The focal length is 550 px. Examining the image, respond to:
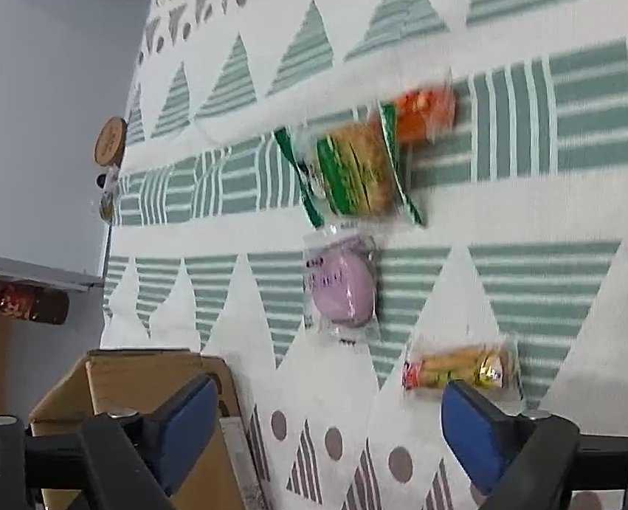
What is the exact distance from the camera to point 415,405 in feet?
0.797

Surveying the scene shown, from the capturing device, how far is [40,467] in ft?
0.257

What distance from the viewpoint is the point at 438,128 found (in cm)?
24.6

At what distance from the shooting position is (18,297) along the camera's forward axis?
1.571 m

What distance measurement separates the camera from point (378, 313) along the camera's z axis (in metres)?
0.271

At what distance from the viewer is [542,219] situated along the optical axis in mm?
212

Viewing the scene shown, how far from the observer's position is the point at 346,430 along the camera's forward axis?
26.9 centimetres

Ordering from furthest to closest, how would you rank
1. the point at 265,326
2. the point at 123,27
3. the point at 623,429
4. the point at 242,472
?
the point at 123,27 → the point at 265,326 → the point at 242,472 → the point at 623,429

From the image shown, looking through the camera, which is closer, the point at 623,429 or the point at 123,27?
the point at 623,429

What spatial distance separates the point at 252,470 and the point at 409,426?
11.5cm

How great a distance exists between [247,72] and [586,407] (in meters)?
0.323

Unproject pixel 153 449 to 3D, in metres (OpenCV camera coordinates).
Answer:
(-0.030, 0.036, 0.095)

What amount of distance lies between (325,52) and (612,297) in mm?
230

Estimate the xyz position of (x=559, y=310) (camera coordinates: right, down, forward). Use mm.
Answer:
(96, 22, 200)

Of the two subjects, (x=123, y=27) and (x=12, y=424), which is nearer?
(x=12, y=424)

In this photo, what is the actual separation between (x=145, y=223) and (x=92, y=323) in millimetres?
1211

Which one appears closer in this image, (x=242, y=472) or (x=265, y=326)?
(x=242, y=472)

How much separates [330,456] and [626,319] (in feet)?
0.540

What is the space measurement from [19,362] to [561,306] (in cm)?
228.8

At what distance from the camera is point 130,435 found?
0.093m

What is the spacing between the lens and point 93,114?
138.6cm

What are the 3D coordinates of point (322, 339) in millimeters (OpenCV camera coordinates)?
(4, 46, 298)

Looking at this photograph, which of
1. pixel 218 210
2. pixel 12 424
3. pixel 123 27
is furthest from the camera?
pixel 123 27
